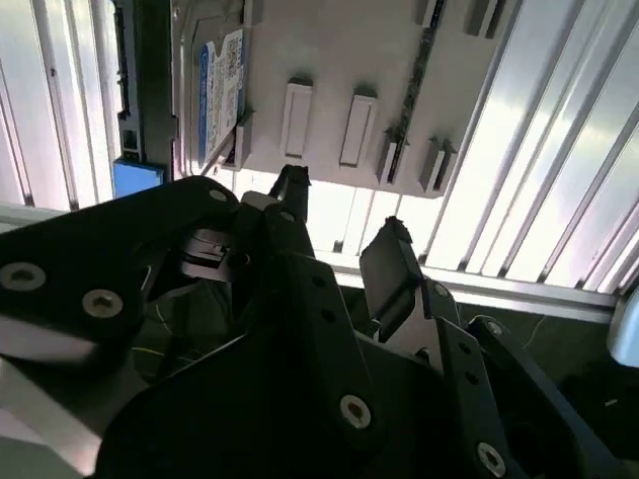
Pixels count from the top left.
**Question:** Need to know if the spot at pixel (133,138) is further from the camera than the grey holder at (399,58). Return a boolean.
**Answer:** False

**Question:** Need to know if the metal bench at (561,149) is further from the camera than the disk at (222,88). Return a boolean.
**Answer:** True

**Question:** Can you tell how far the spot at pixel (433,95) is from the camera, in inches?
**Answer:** 11.4 inches

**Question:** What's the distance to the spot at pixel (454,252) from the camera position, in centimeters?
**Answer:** 37.1 centimeters

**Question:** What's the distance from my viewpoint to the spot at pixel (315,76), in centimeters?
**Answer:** 28.2 centimeters

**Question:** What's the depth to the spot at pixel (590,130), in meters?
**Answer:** 0.307 meters

